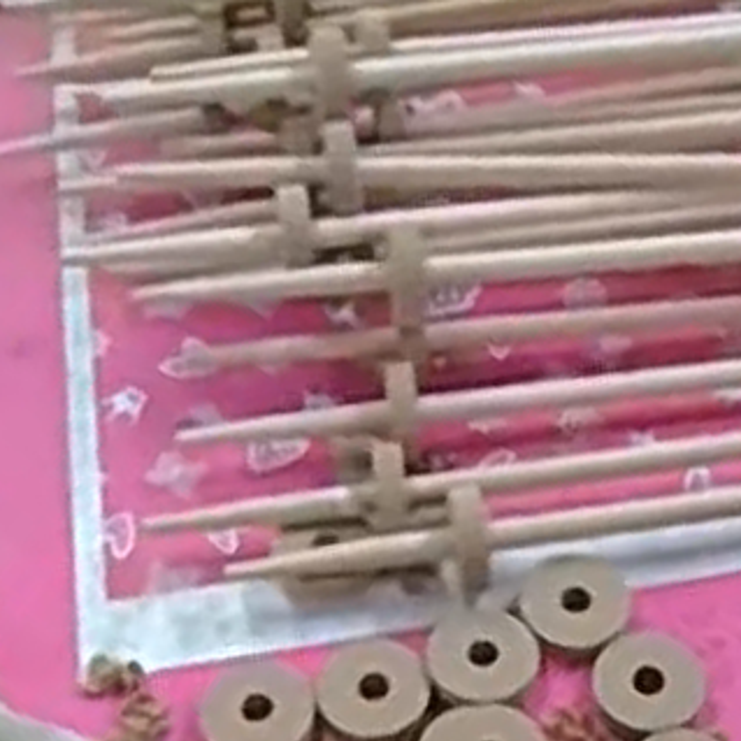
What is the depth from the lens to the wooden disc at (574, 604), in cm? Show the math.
Edge pixels: (516, 602), (632, 602)
Actual size parallel to the image plane ≈ 3.8 cm
Size in the image = 632 - 516 = 116 px
Focal length ≈ 1630 px
Depth = focal length × actual size / size in the image = 1630 × 3.8 / 116 = 53.4 cm
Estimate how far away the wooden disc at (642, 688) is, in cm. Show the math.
Edge pixels: (590, 681), (708, 681)
Actual size parallel to the image plane ≈ 3.7 cm
Size in the image = 708 - 590 = 118 px
Depth = focal length × actual size / size in the image = 1630 × 3.7 / 118 = 51.1 cm
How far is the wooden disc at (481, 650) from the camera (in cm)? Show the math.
Edge pixels: (422, 656), (541, 656)
Actual size parallel to the image plane ≈ 3.8 cm
Size in the image = 541 - 422 = 119 px
Depth = focal length × actual size / size in the image = 1630 × 3.8 / 119 = 52.1 cm
